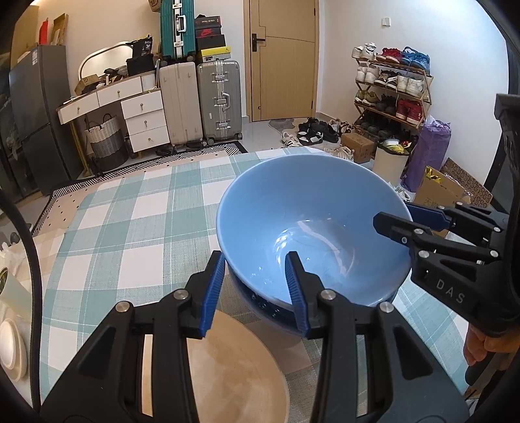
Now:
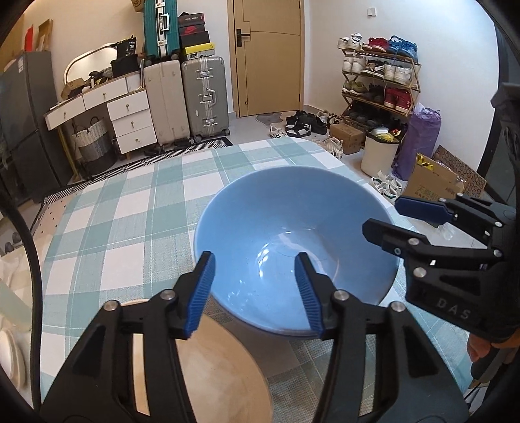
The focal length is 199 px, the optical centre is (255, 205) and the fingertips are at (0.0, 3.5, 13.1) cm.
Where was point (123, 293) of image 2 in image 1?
[141, 292]
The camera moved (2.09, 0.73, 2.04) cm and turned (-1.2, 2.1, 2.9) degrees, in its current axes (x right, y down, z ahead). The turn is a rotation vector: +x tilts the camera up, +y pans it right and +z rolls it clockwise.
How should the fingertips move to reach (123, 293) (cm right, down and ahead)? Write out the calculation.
In image 1: (141, 292)
Lens distortion: too large to triangulate
Depth by eye ≈ 23.6 cm
Right of the camera ≈ -20.5 cm
Down from the camera ≈ 13.6 cm
From the fingertips = (right, down, depth) - fingertips = (-20.5, 13.6, 23.6) - (0.0, 3.5, 13.1) = (-20.5, 10.1, 10.5) cm
Between the fingers? no
